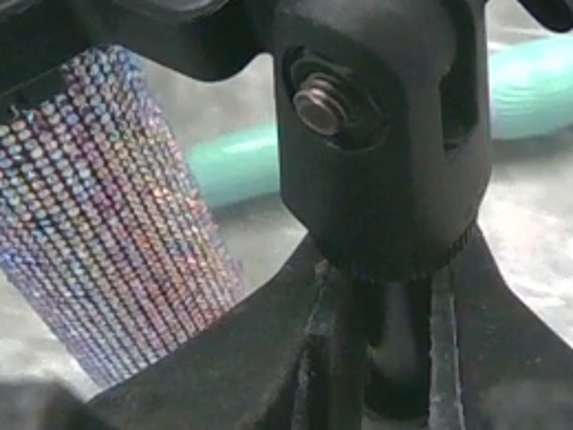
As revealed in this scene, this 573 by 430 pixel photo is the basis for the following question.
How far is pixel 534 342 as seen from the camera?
89mm

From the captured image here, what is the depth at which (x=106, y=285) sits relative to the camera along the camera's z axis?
18.4cm

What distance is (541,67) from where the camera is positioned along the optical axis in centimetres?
42.4

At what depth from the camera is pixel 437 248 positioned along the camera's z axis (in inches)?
4.06

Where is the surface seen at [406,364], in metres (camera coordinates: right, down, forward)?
(0.015, 0.018, 0.116)

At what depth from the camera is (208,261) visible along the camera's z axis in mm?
197

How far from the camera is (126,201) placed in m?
0.172

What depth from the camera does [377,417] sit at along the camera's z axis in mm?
125

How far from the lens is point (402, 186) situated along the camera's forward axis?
9.3 centimetres

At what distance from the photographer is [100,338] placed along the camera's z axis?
198 mm

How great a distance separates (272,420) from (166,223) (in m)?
0.112

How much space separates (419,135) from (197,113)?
41.7cm

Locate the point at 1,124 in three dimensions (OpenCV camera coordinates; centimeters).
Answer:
(-4.1, -1.4, 14.8)

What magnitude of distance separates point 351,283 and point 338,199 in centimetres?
1.9

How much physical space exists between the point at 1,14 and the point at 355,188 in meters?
0.046

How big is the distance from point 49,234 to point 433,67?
0.335 feet

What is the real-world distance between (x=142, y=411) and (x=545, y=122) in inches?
15.14

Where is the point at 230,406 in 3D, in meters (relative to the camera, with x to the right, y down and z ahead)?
(-0.004, 0.014, 0.077)
